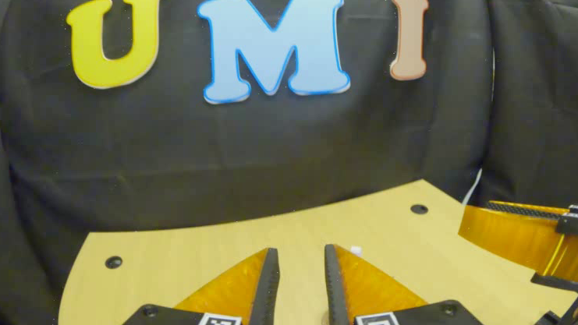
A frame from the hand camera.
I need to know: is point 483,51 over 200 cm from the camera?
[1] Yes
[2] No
[2] No
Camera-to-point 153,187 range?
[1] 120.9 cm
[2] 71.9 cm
[2] 71.9 cm
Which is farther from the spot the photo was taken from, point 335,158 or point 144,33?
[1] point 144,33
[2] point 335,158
[2] point 335,158
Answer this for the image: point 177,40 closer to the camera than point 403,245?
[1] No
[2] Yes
[2] Yes
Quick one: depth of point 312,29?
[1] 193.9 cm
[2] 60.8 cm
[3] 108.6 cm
[2] 60.8 cm
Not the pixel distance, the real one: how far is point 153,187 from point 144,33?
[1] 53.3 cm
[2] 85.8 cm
[1] 53.3 cm
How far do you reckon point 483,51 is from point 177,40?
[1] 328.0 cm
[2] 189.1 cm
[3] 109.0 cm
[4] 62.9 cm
[3] 109.0 cm
